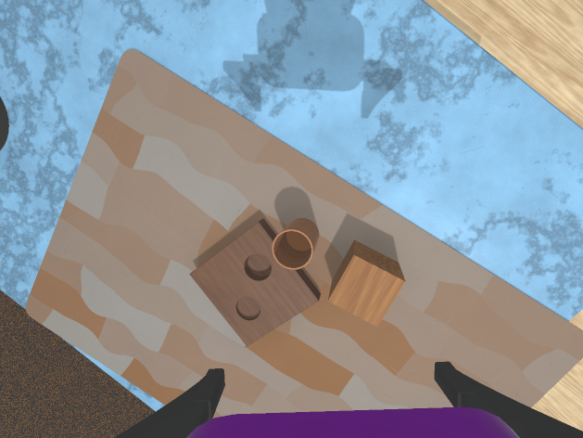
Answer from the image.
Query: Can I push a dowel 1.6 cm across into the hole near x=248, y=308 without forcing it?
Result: Yes.
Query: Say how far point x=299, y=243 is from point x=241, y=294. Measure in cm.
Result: 8.2 cm.
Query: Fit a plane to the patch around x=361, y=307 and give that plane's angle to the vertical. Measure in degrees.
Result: 90 deg.
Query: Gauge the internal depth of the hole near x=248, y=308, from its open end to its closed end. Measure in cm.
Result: 0.5 cm.
